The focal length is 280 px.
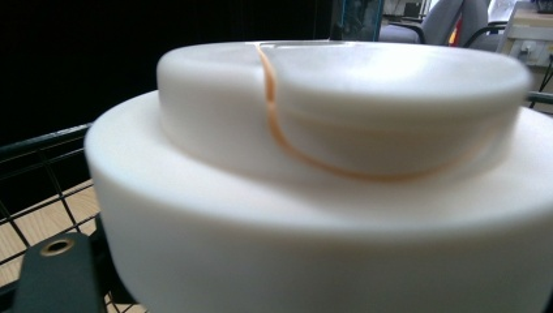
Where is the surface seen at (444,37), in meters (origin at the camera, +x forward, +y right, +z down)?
(2.813, 1.681, -1.191)

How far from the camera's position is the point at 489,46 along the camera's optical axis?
2.670 meters

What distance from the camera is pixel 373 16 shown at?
1.567 meters

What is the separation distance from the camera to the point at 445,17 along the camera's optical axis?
107.18 inches

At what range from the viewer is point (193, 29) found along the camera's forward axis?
1133 millimetres

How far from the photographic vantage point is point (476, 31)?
8.868 ft

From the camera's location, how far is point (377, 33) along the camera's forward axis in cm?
165.9

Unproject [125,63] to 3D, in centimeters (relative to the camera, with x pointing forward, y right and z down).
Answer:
(97.0, -51.6, -32.0)

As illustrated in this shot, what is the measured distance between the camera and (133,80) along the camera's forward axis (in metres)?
1.010

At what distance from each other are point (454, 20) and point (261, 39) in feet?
8.307

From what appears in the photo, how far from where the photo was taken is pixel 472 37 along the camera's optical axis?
272.9 cm

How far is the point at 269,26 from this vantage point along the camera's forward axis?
1.205 m

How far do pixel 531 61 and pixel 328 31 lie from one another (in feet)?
2.412

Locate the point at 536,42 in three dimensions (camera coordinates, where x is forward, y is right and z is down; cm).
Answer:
(97.8, 90.3, -39.5)
